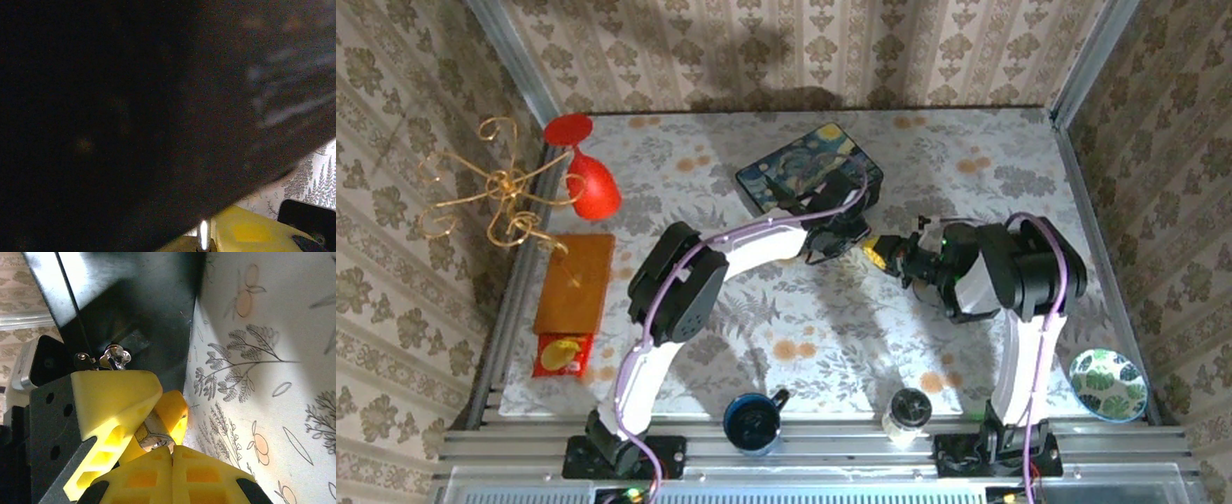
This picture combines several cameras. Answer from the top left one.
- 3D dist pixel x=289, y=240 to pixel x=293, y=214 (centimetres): 12.4
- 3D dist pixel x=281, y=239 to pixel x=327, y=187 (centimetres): 26.2
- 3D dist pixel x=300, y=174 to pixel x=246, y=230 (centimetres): 18.2
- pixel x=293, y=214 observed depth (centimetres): 16.3
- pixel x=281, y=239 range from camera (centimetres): 6.0
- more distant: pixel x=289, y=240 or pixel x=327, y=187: pixel x=327, y=187
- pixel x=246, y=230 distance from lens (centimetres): 7.1
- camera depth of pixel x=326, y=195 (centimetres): 26.8
